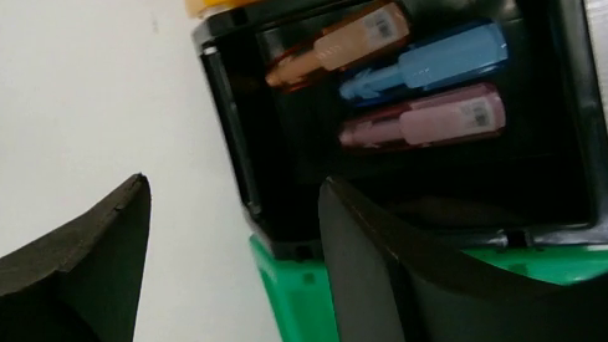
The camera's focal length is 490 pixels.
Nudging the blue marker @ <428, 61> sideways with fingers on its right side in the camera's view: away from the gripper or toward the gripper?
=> toward the gripper
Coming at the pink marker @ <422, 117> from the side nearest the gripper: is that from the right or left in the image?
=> left
